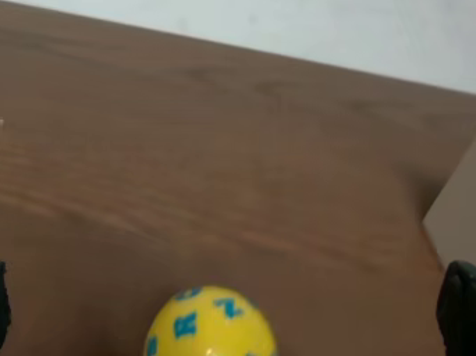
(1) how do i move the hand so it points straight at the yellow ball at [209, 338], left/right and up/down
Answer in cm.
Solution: 0.4 centimetres to the left, 10.7 centimetres down
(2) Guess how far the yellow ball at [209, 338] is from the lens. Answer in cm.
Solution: 20.7 centimetres
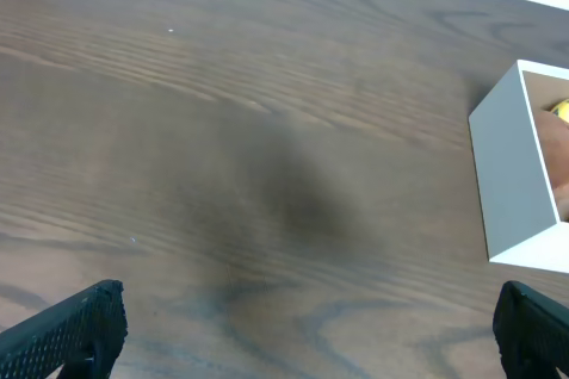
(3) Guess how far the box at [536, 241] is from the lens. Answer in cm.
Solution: 34.0 centimetres
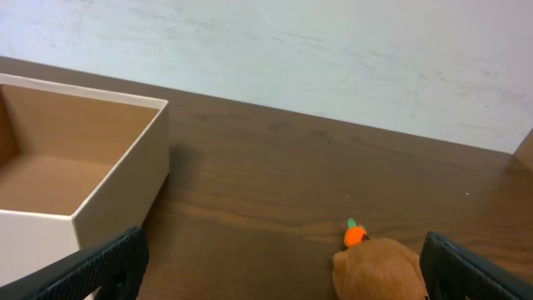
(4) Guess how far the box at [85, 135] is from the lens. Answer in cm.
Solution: 33.6 centimetres
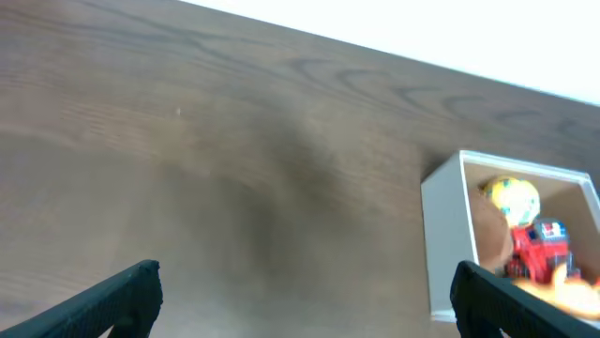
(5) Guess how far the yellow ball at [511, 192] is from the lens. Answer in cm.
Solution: 38.7 centimetres
